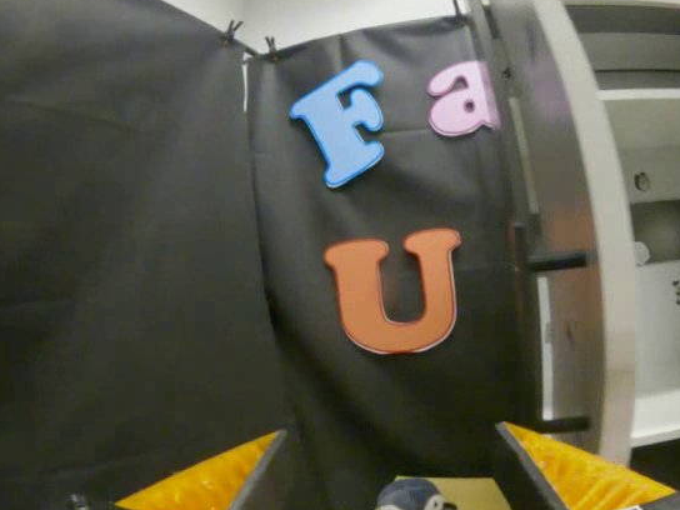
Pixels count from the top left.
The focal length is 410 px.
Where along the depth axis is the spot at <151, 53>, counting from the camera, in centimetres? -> 67.8 centimetres
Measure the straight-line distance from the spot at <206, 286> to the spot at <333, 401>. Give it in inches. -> 17.7 inches
